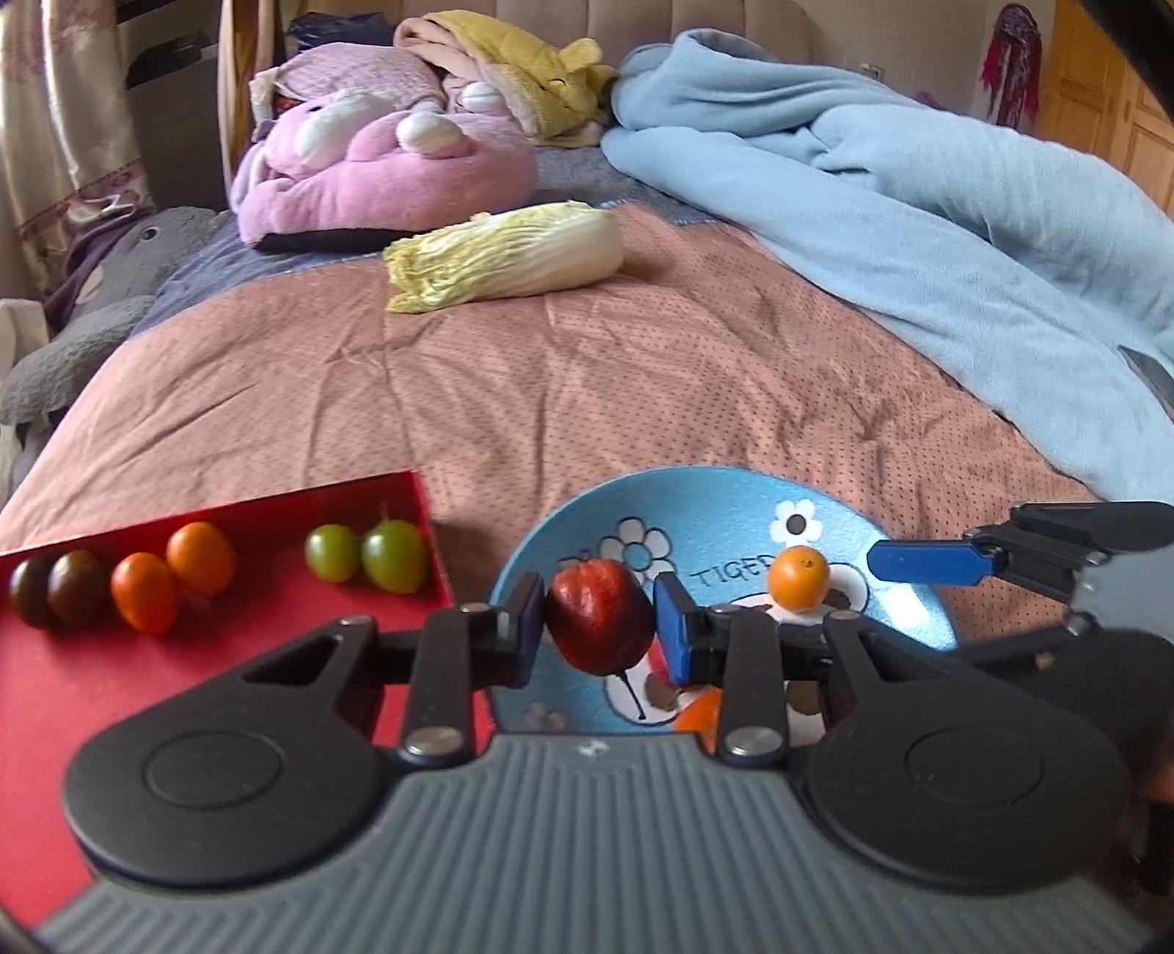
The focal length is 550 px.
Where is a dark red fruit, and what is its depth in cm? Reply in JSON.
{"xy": [601, 621], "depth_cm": 13.2}
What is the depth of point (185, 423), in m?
0.30
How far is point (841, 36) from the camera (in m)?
1.68
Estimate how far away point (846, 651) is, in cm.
8.0
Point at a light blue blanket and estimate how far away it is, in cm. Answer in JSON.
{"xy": [963, 230], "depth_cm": 40.4}
